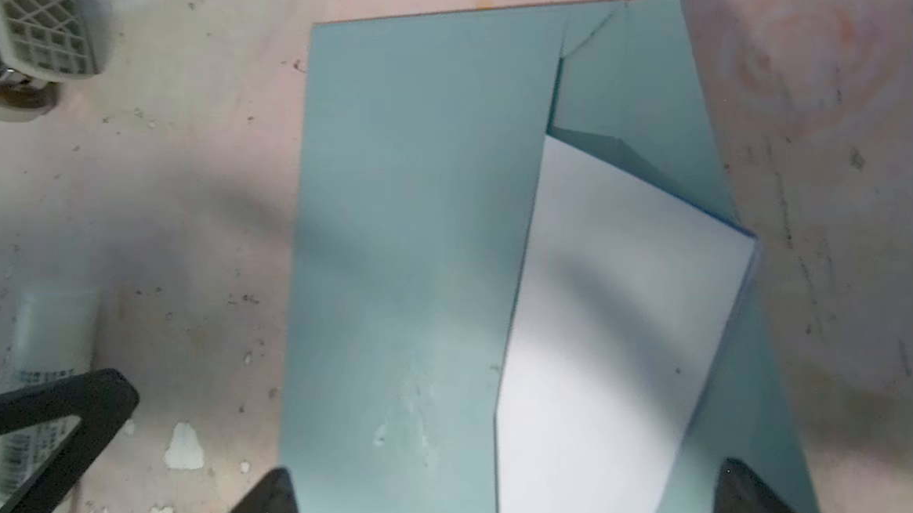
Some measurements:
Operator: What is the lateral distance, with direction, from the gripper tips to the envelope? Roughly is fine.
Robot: 0.02 meters left
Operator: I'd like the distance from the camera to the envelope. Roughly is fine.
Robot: around 0.17 meters
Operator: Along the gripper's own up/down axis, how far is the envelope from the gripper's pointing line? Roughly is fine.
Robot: 0.04 meters up
